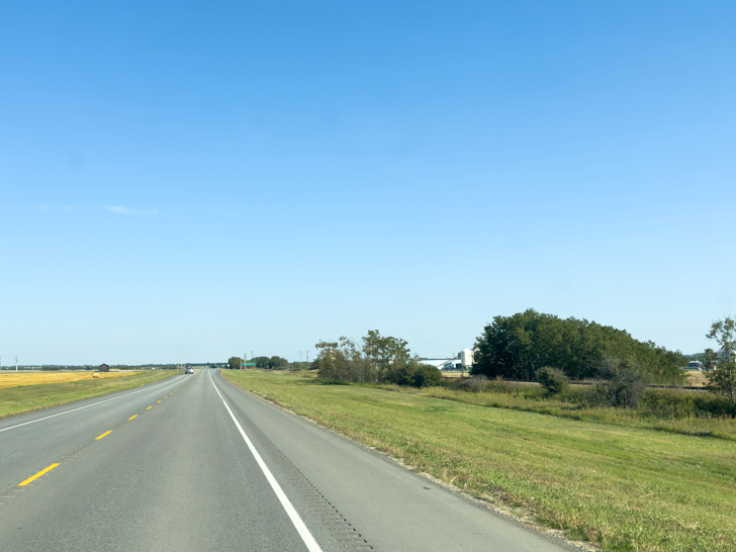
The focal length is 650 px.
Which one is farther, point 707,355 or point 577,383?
point 577,383

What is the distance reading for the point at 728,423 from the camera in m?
38.1

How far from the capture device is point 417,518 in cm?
967

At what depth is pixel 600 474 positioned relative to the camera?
59.7 ft

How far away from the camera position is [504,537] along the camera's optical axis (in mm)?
8582

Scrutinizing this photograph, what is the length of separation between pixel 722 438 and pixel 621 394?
16.2 m

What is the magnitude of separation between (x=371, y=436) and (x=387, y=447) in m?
3.22

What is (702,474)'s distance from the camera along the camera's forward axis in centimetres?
2149

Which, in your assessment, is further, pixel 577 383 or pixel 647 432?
pixel 577 383

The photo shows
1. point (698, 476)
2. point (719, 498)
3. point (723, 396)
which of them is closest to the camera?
point (719, 498)

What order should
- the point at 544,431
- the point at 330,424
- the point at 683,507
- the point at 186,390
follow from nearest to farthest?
the point at 683,507 < the point at 330,424 < the point at 544,431 < the point at 186,390

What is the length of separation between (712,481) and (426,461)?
10.1 meters

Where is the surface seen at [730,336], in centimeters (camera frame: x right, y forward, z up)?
(2306, 4187, -381)

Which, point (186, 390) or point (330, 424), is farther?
point (186, 390)

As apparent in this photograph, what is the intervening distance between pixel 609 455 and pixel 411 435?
303 inches

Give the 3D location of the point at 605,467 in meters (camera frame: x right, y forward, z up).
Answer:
(7.40, 20.79, -5.97)

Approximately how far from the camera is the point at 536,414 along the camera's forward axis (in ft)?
158

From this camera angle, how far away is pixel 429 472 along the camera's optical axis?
14.6 m

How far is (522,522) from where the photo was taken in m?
9.67

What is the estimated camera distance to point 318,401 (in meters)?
45.1

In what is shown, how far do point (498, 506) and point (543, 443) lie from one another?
1742cm

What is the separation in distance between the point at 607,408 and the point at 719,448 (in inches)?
751

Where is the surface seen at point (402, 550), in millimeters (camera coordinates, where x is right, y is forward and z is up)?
(405, 7808, -3184)
